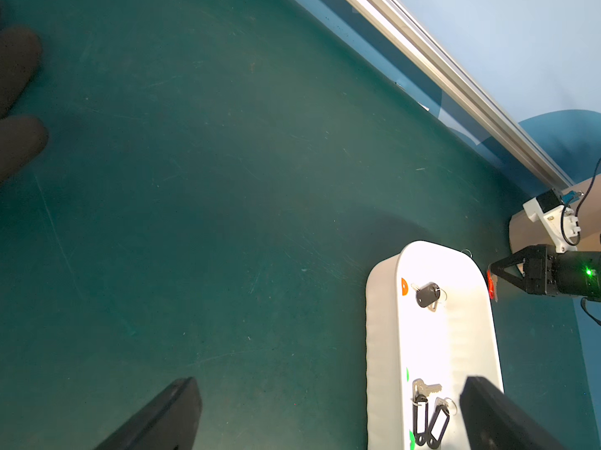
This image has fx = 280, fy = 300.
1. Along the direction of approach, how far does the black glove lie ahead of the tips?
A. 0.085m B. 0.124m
A. 0.085m
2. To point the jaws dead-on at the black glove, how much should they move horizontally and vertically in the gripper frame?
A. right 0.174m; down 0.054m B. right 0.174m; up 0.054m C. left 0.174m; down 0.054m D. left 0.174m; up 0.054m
D. left 0.174m; up 0.054m
